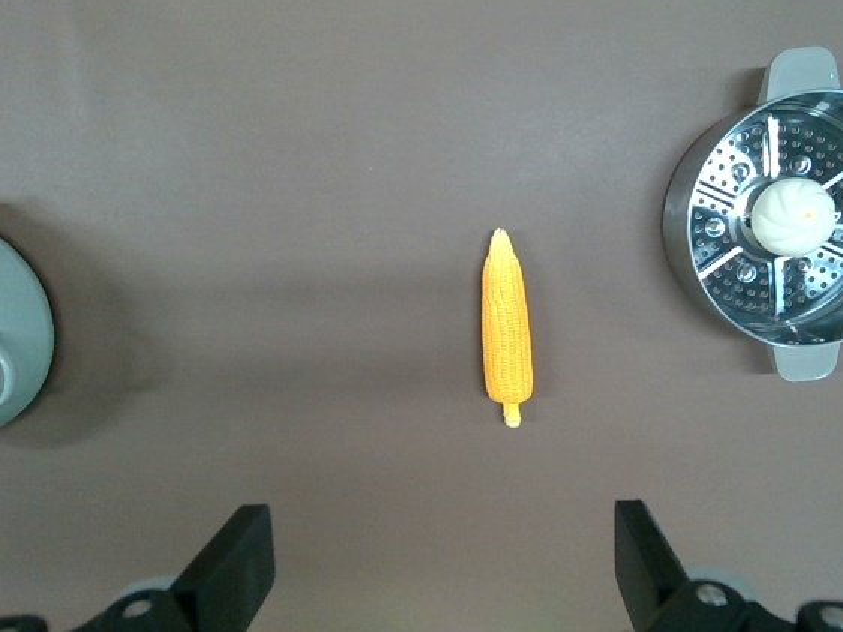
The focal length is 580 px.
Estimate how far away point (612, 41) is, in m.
0.576
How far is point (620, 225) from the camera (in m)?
0.608
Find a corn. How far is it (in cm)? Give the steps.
Position in the image: (504, 326)
Endpoints: (499, 228), (511, 426)
Size in the image = sqrt((511 - 499)**2 + (426 - 228)**2) = 198 px
Actual size ~ 21.0 cm
Depth = focal length * actual size / size in the image = 580 * 21.0 / 198 = 61.5 cm
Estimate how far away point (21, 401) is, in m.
0.582
